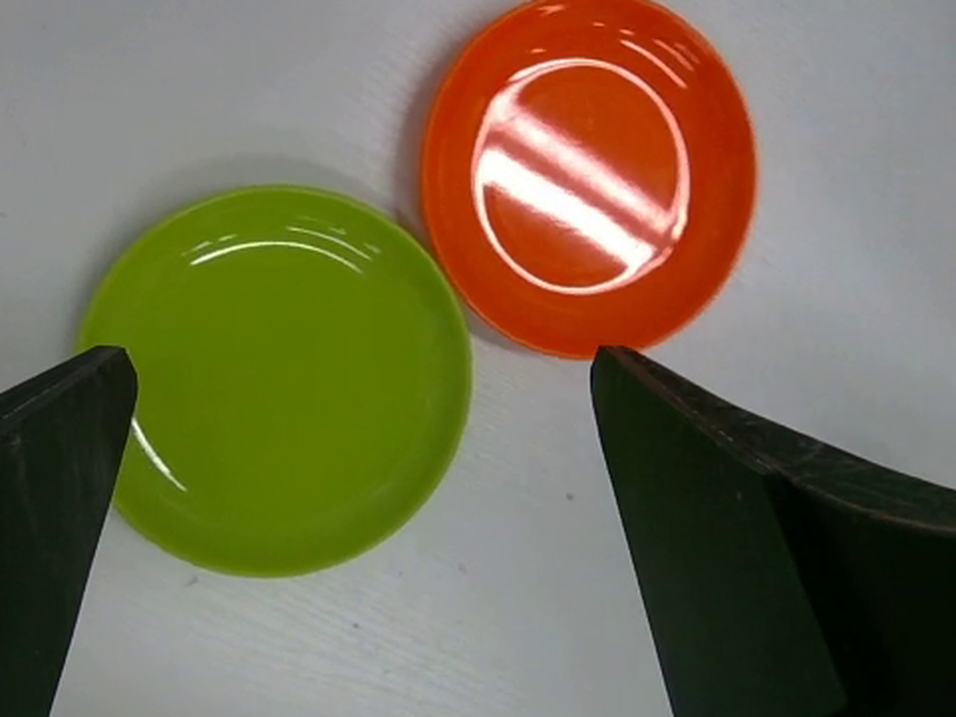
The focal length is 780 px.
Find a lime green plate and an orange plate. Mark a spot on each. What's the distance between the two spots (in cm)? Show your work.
Lime green plate: pixel (293, 330), depth ≈ 30.5 cm
Orange plate: pixel (589, 147), depth ≈ 32.9 cm
Gap across the image ≈ 14.4 cm
Depth gap = 32.9 − 30.5 = 2.4 cm
Straight-line distance = √(gap across the image² + depth gap²) = √(14.4² + 2.4²) = 14.6 cm
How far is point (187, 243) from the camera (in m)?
0.29
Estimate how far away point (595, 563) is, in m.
0.35
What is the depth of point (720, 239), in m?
0.34
